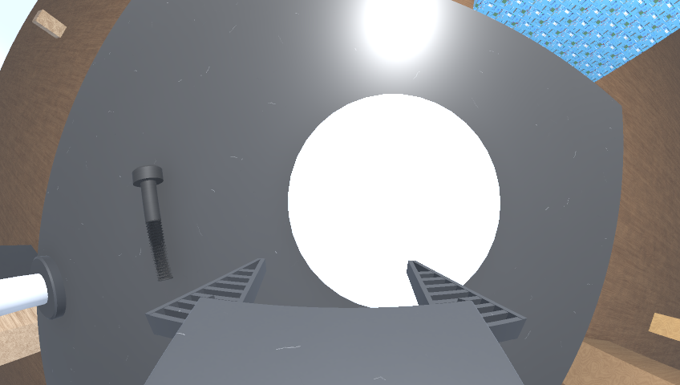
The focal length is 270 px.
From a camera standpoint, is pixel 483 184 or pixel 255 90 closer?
pixel 483 184

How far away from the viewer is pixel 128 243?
21.8 cm

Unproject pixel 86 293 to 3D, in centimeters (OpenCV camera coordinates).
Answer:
(-30.6, 12.2, 21.3)

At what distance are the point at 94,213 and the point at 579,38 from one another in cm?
161.2

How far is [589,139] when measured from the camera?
0.705ft

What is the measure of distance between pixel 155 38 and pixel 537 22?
4.468 feet

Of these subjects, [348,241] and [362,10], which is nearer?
[348,241]

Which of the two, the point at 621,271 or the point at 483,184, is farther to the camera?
the point at 621,271

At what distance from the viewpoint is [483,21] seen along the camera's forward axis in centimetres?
23.0

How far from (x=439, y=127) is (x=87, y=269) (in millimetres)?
405

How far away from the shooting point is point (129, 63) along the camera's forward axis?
0.782ft

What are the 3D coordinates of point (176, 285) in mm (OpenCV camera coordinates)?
(-151, 86, 213)

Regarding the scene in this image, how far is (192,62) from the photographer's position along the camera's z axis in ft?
0.766

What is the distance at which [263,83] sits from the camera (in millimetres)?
228

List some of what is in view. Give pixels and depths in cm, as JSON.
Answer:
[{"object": "bolt", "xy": [152, 214], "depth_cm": 19.8}, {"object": "plate", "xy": [392, 198], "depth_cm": 21.1}]

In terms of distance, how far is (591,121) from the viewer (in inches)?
8.53

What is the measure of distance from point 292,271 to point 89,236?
0.251 m

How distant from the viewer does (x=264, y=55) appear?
23.1 centimetres
